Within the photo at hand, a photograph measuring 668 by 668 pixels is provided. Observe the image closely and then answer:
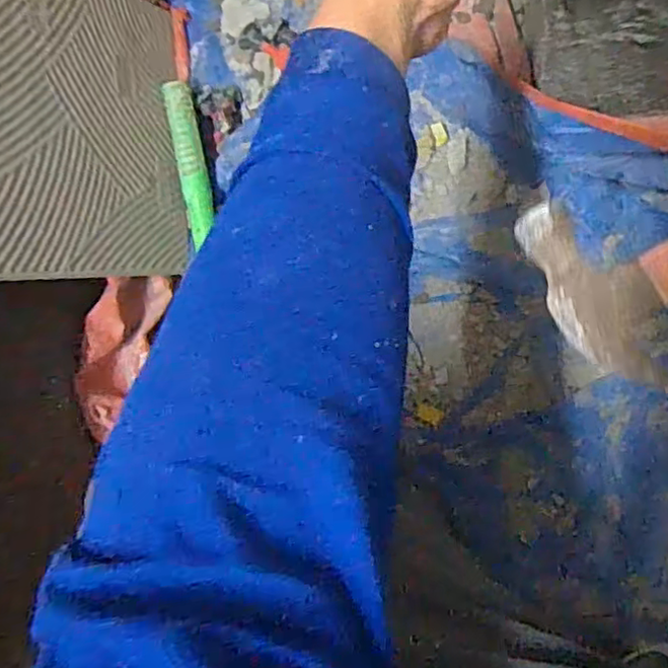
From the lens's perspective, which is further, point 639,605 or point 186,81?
point 186,81

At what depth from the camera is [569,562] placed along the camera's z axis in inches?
25.50

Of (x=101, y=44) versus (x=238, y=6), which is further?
(x=238, y=6)

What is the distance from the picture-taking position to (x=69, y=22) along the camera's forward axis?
61.4 centimetres

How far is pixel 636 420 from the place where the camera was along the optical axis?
2.104 feet

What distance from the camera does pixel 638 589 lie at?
2.066 ft

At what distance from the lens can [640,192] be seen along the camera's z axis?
2.017ft

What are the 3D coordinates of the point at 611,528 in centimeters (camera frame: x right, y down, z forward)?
(28.0, 19.4, 64.1)

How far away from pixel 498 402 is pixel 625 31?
1.302 ft

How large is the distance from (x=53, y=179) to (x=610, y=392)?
22.37 inches

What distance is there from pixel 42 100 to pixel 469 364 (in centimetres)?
47.8

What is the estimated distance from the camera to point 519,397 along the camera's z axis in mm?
679

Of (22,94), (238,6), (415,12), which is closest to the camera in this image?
(415,12)

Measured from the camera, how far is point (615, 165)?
59.0 cm

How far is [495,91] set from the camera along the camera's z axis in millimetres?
631

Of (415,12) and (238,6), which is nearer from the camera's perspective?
(415,12)

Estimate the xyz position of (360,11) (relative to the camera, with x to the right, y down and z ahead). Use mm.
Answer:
(12, -136, 260)

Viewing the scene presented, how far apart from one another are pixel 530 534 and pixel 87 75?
627 millimetres

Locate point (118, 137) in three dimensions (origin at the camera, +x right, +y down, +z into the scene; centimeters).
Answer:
(-21.1, -19.9, 66.5)

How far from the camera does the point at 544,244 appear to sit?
300 millimetres

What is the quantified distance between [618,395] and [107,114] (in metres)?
0.586

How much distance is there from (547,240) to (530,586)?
471mm

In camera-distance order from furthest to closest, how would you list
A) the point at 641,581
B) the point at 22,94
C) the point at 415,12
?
the point at 641,581, the point at 22,94, the point at 415,12
